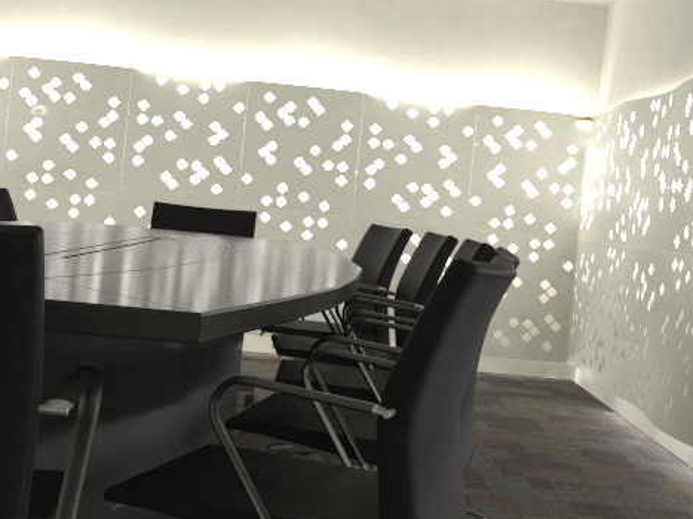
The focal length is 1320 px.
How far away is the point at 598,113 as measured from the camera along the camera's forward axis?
6952 millimetres

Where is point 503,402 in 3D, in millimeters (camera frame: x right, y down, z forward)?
(710, 644, 5927)

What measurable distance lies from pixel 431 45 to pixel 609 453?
287cm

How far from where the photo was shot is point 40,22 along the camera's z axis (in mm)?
6926

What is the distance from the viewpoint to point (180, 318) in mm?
1716

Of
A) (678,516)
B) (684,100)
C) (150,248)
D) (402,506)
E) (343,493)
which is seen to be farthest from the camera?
(684,100)

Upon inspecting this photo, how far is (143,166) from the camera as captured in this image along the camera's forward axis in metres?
6.82

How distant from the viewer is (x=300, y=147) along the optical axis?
22.4 ft

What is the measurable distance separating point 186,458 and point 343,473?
250mm

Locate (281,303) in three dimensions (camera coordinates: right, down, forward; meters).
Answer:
(-0.10, 0.07, 2.09)

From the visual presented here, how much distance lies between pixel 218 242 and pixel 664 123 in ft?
6.69

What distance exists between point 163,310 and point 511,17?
18.1ft

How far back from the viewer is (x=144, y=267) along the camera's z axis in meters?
2.57

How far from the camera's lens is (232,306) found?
1869 millimetres

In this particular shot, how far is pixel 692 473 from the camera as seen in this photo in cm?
455

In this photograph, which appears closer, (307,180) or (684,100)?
(684,100)

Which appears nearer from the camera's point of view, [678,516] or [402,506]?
[402,506]

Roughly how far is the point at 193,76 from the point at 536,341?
2.25 meters

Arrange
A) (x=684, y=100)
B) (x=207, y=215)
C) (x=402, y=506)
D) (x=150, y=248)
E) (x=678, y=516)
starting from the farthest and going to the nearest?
(x=207, y=215)
(x=684, y=100)
(x=678, y=516)
(x=150, y=248)
(x=402, y=506)

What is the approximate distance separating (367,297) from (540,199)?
322 cm

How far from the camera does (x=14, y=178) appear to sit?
683cm

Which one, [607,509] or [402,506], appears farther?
[607,509]

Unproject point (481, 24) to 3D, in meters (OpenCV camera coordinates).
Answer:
(0.72, -1.26, 6.95)
